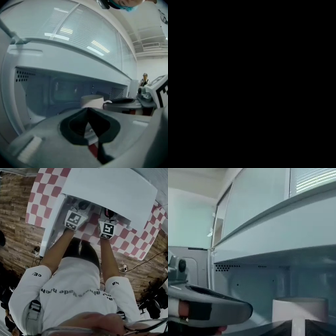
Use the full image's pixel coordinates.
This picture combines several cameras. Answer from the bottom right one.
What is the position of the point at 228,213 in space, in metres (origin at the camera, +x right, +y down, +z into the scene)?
(-0.370, -0.557, 1.591)

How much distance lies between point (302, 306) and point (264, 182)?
99.9 centimetres

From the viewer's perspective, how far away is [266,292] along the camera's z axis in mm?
316

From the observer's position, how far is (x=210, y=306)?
0.104 m

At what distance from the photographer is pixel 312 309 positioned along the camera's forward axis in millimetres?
80

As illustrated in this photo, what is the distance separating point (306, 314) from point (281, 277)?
27.0cm

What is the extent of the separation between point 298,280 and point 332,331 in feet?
1.045

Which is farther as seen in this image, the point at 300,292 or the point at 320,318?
the point at 300,292

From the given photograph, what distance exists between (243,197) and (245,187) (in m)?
0.132

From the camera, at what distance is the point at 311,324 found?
6.2 cm

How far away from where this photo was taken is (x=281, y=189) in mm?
615

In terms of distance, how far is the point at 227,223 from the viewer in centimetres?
150.8

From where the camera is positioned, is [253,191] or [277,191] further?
[253,191]

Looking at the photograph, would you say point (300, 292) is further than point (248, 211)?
No

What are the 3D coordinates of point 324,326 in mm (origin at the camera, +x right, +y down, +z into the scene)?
(51, 59, 51)

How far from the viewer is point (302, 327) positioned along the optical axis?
0.227 ft

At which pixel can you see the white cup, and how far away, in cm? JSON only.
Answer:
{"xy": [298, 309], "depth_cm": 8.7}

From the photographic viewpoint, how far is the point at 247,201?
104.3 cm
